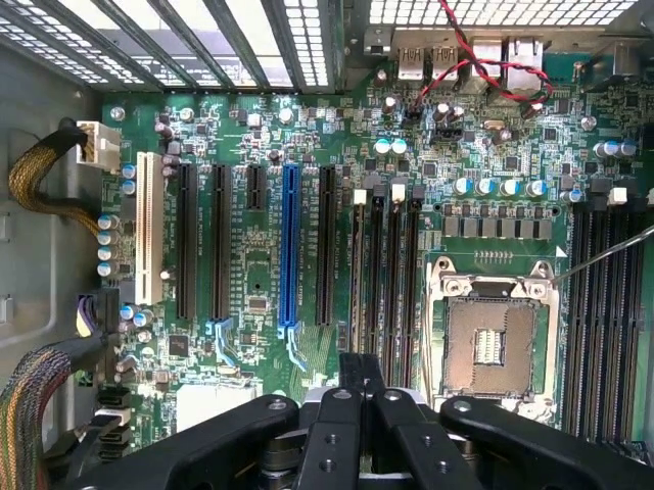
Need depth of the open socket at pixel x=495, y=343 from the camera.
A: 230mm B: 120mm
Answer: A
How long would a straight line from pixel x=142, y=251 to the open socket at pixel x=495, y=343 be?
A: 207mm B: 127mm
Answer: A
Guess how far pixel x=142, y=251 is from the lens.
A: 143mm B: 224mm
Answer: B
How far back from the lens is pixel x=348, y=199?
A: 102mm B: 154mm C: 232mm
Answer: C
